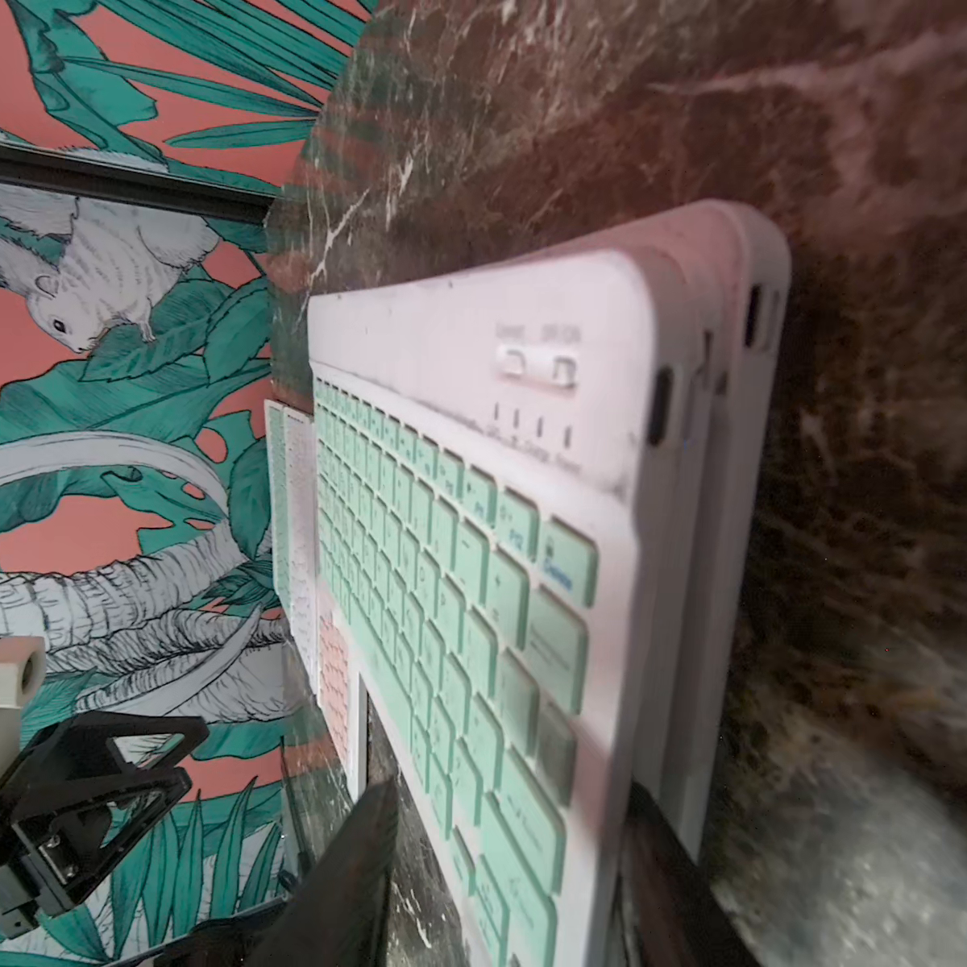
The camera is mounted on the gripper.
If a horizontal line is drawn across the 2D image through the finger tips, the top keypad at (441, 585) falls above it.
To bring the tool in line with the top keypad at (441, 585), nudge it left.
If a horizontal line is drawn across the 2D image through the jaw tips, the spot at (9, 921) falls below it.
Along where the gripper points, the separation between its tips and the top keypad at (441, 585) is 5 cm.
